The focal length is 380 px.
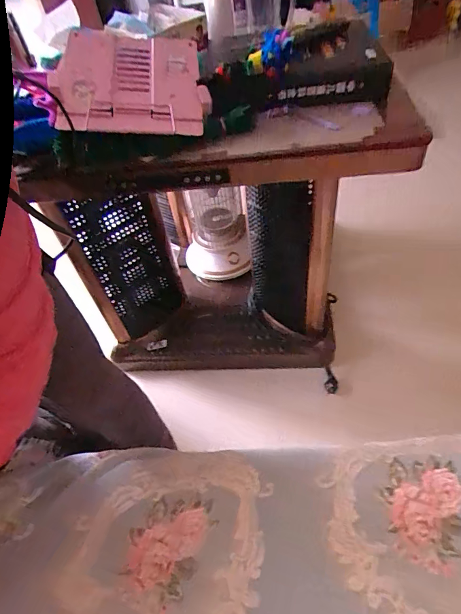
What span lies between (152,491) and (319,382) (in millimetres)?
644

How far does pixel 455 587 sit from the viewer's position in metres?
0.43

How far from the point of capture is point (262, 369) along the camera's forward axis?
3.769 feet

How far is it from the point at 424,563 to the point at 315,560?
0.416 ft

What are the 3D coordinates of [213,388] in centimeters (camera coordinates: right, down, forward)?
(-5.2, 24.5, 114.4)

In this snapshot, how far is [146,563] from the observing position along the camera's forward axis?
0.47 metres

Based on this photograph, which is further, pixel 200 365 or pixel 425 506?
pixel 200 365

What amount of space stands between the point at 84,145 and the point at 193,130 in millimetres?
171

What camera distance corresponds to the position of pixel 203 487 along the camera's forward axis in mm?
537

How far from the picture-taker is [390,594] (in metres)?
0.43

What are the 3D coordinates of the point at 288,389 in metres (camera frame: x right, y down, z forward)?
(0.166, 0.235, 1.088)

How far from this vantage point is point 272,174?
578mm

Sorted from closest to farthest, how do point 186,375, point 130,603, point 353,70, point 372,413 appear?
point 130,603 → point 353,70 → point 372,413 → point 186,375

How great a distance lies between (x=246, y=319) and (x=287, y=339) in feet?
0.51

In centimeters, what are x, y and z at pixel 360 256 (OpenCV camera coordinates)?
(49.6, -19.3, 145.4)

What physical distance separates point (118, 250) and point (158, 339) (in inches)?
13.14

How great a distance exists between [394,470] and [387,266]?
3.508 ft

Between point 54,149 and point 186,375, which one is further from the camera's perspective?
point 186,375

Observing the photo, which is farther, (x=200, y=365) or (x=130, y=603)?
(x=200, y=365)

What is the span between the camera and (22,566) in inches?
19.16

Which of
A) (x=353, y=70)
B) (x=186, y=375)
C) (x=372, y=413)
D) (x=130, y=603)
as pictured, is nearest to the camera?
(x=130, y=603)

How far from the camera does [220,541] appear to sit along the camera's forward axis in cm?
48.6

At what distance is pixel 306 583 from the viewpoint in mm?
451
